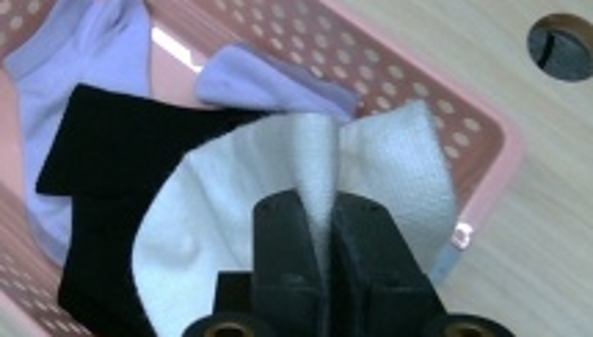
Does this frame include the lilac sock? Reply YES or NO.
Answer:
YES.
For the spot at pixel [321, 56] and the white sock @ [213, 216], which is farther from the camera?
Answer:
The spot at pixel [321, 56].
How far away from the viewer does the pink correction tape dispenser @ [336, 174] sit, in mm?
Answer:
I'd need a view that shows the pink correction tape dispenser, and this one doesn't.
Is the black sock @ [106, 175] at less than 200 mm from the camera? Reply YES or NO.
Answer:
NO.
